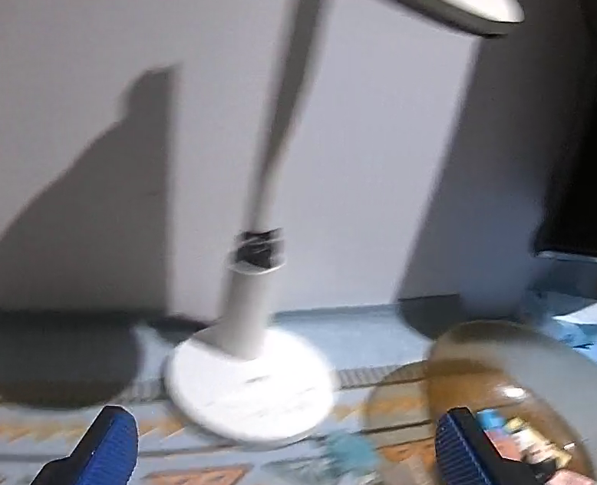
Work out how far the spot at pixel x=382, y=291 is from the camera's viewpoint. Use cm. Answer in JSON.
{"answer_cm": 56.4}
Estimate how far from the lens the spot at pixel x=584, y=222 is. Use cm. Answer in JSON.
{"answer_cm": 47.0}
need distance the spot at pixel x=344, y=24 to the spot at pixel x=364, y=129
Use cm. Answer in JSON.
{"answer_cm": 10.8}
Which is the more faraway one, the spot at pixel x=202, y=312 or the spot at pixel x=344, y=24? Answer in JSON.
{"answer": "spot at pixel x=202, y=312"}
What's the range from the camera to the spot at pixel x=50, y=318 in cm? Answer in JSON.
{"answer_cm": 43.9}
